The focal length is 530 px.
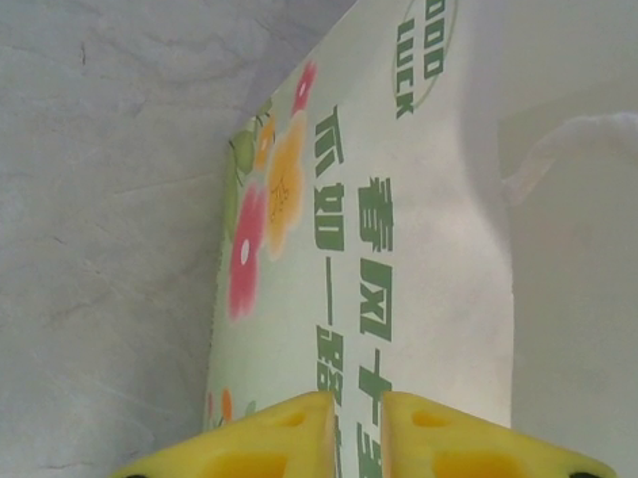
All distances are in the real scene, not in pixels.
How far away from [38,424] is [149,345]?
6.8cm

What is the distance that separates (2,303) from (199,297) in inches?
4.09

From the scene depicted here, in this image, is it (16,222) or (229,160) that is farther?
(229,160)

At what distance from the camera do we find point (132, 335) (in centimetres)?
31.9

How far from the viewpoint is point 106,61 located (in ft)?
1.055

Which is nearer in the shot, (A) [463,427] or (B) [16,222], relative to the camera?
(A) [463,427]

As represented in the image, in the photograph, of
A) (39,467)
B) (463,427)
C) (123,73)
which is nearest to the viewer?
(463,427)

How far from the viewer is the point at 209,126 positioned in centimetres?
34.3

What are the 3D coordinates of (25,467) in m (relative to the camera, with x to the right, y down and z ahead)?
(-0.156, 0.121, 0.295)

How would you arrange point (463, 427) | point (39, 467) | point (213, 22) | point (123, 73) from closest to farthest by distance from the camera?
point (463, 427) < point (39, 467) < point (123, 73) < point (213, 22)

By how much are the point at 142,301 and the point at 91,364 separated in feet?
0.144

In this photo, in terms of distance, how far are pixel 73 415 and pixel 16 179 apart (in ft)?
0.439

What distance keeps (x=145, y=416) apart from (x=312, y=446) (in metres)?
0.278

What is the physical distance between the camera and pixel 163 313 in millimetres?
326

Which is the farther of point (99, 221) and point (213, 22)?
point (213, 22)

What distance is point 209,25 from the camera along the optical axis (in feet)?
1.137

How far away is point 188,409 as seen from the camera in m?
0.329

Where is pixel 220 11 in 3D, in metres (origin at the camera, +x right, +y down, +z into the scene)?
(-0.065, -0.150, 0.350)

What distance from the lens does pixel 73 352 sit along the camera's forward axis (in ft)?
1.007

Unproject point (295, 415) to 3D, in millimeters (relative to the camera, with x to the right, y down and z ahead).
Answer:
(-3, 26, 81)

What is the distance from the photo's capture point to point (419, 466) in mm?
65

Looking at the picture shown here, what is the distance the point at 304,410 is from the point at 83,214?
0.882 feet

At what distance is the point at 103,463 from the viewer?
310 millimetres
